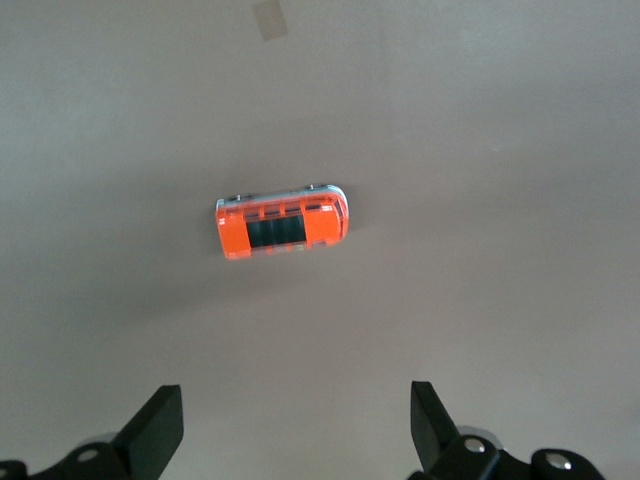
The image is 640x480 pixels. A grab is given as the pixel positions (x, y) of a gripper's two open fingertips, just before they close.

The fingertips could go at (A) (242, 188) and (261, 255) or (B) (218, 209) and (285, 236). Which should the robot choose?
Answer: A

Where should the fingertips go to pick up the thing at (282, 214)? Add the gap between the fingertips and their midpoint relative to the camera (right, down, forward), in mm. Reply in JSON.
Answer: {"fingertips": [[268, 177], [295, 257]], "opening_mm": 83, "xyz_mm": [-39, -24, 372]}

